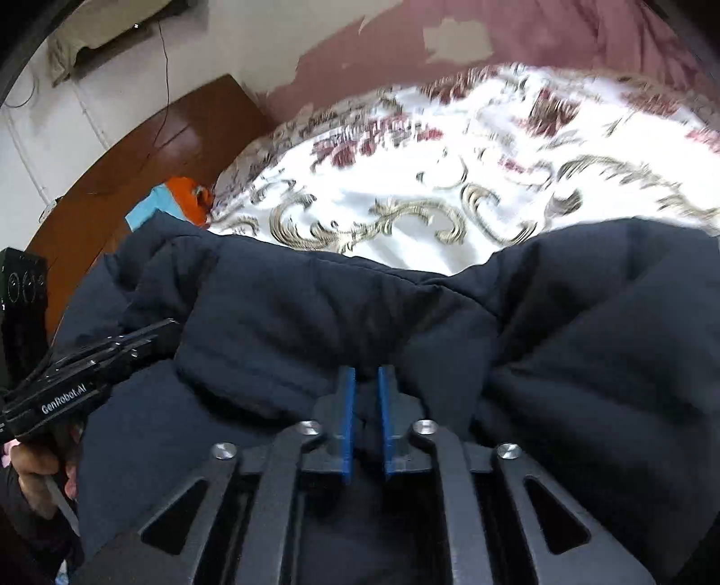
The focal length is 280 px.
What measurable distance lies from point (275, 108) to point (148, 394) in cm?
139.1

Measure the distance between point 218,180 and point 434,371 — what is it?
43.43 inches

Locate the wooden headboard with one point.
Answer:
(135, 158)

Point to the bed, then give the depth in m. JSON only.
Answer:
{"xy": [405, 180], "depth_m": 0.210}

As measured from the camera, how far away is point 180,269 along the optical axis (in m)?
0.155

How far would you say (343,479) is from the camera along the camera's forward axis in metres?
0.060

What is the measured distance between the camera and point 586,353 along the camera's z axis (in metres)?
0.063

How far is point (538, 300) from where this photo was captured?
90 millimetres

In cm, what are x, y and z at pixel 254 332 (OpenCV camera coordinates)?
(-5.1, 1.4, 12.5)

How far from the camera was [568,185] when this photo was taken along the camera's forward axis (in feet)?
0.464

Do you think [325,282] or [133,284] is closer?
[325,282]

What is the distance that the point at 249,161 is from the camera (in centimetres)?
91.4

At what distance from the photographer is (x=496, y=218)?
182mm

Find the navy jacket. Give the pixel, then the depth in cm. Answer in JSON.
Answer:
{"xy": [315, 315], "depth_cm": 12.7}

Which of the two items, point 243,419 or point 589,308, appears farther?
point 243,419

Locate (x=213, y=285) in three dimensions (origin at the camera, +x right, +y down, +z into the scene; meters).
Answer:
(-0.082, -0.010, 0.137)

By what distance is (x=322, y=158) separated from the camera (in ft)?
0.904

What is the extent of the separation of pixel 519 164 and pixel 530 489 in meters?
0.261

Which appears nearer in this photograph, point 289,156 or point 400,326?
point 400,326

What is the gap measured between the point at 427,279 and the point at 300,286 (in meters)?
0.061
